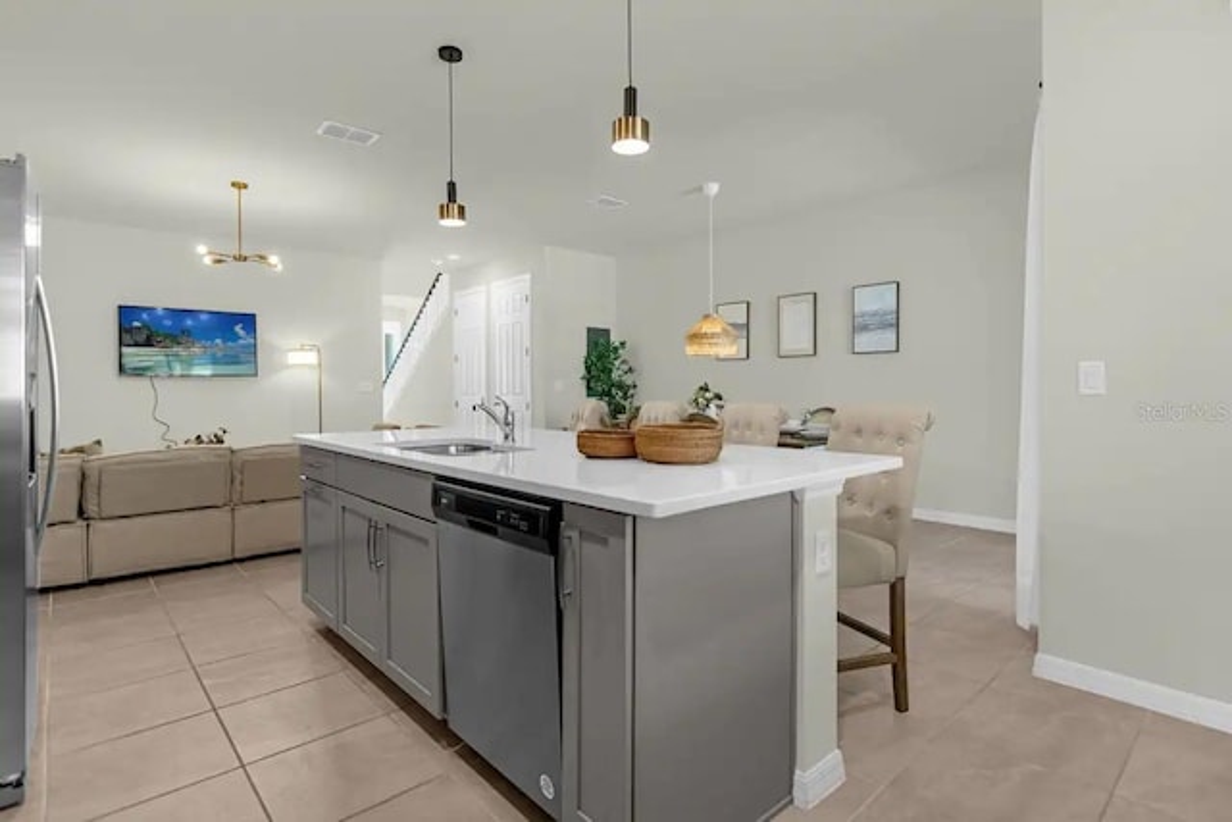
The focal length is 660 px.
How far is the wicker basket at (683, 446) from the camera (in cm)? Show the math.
Edges: (634, 443), (723, 443)
True size ≈ 26.3 cm
Apparent size = 723 - 634 = 89 px
Distance = focal length × true size / apparent size = 660 × 26.3 / 89 = 195.0 cm
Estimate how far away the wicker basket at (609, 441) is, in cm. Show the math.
Edges: (575, 443), (635, 443)
True size ≈ 19.4 cm
Apparent size = 635 - 575 = 60 px
Distance = focal length × true size / apparent size = 660 × 19.4 / 60 = 213.4 cm
